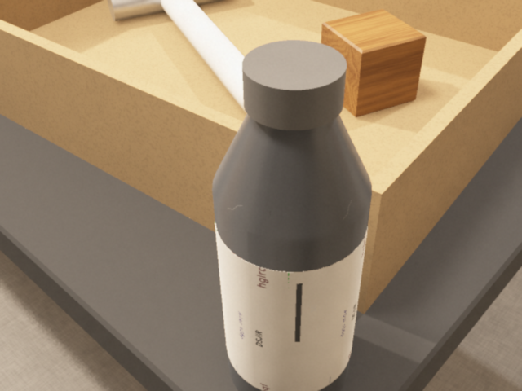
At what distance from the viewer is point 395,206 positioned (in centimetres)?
25.5

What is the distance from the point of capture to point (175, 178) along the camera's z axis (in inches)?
12.76

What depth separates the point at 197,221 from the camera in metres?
0.333

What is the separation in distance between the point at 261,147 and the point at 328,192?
0.079 feet

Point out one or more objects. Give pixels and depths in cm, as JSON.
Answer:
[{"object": "bottle", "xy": [291, 223], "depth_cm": 17.7}]

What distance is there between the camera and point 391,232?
0.267 meters

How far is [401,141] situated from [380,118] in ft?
0.095

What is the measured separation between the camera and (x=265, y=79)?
16.3 cm

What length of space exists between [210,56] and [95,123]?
127 millimetres

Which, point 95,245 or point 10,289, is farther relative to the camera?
point 10,289

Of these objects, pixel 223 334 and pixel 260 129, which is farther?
pixel 223 334

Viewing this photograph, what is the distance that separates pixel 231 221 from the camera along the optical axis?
0.186 m

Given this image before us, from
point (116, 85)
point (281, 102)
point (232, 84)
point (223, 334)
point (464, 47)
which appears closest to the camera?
point (281, 102)

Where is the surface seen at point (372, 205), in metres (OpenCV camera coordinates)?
(0.045, 0.004, 0.241)

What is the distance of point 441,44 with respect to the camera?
48.9 cm

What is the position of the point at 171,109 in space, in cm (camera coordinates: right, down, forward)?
(-4.4, -4.2, 29.2)

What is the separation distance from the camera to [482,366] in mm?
1170

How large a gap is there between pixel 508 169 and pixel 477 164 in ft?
0.081
